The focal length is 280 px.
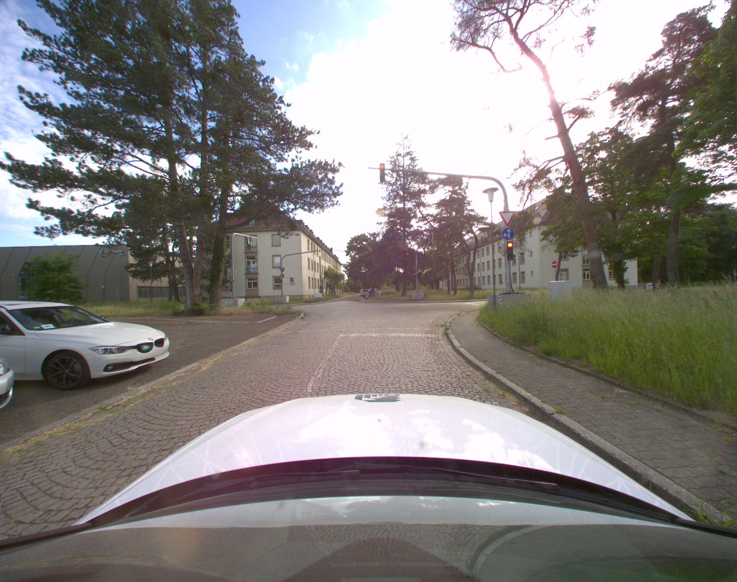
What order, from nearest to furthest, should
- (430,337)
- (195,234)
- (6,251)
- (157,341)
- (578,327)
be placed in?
1. (578,327)
2. (157,341)
3. (430,337)
4. (195,234)
5. (6,251)

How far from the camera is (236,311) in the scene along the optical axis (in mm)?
17848

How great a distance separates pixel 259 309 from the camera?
20491 mm

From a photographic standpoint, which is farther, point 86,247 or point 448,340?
point 86,247

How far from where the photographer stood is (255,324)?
524 inches

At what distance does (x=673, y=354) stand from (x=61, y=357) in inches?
357

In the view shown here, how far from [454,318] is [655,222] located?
1887 centimetres

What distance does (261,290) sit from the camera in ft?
150

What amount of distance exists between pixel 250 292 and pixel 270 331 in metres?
37.9

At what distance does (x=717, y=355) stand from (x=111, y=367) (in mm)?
8833

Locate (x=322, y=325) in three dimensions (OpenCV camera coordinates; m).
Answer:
(-2.27, 1.60, 12.36)

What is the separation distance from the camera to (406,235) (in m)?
39.1

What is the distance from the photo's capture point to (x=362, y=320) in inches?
545

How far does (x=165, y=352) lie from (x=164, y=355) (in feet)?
0.51

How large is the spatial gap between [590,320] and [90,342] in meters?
9.31

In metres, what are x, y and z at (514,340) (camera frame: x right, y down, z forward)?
(3.50, 1.25, 6.88)

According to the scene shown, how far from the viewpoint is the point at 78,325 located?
17.5ft

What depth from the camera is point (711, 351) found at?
3.33 meters

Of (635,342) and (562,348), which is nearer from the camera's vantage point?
(635,342)

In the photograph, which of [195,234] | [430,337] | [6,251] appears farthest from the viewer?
[6,251]

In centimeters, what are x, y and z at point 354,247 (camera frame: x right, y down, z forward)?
(-402, -856, 5644)

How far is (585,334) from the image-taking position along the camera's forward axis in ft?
17.4

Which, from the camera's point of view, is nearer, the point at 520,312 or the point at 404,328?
the point at 520,312
